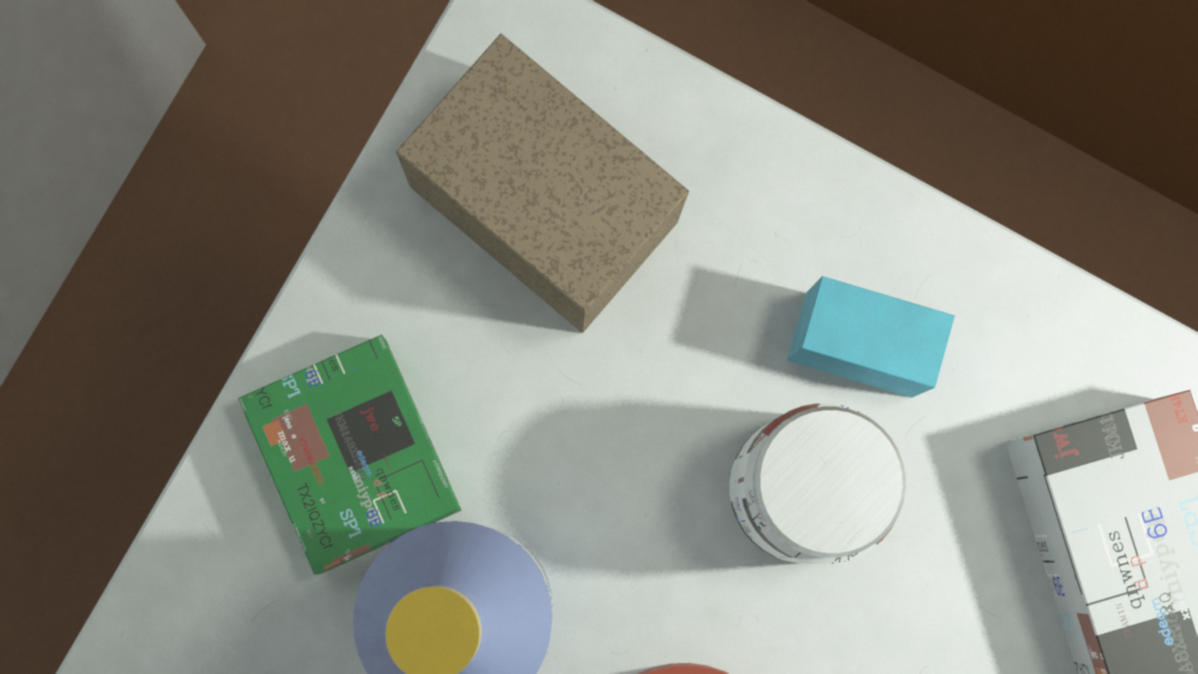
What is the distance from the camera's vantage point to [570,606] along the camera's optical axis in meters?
0.890

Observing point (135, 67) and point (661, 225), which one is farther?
point (135, 67)

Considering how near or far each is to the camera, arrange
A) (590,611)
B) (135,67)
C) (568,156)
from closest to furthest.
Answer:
(568,156), (590,611), (135,67)

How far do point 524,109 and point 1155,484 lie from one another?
338mm

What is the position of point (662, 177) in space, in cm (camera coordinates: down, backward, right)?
(-7.2, -83.1, 2.9)

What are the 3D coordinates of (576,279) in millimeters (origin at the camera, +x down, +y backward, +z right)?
(-26, -824, -10)

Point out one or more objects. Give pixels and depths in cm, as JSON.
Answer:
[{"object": "bottle", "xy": [458, 612], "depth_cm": 59.1}, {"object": "jar", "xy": [818, 485], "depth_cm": 80.2}]

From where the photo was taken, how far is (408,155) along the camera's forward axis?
829mm

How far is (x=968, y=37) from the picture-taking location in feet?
5.462

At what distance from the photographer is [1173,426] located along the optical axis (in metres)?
0.853

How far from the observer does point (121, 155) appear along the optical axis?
5.629 ft

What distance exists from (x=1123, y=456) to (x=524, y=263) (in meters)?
0.291

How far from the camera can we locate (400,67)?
70.04 inches

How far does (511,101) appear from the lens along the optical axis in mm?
833

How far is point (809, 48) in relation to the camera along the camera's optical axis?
179.1 centimetres

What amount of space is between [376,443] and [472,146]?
150 mm

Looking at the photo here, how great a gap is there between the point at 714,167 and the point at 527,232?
133 mm

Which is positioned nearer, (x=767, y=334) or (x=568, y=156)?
(x=568, y=156)
